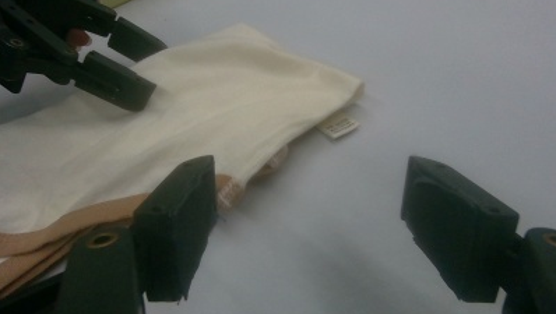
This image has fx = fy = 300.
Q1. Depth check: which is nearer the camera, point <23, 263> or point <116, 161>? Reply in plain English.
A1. Should be point <23, 263>.

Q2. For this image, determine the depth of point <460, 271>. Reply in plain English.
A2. 7.2 cm or so.

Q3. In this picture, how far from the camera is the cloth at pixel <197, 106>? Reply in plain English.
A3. It's 19.7 cm away.

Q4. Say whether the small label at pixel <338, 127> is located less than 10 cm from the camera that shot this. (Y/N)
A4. N

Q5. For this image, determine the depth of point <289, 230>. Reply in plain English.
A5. It's 14.5 cm away.

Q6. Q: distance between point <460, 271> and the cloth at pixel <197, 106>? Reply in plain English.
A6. Looks like 16.9 cm.

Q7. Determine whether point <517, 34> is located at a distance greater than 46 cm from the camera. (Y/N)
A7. N

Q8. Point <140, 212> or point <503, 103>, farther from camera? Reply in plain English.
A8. Looks like point <503, 103>.

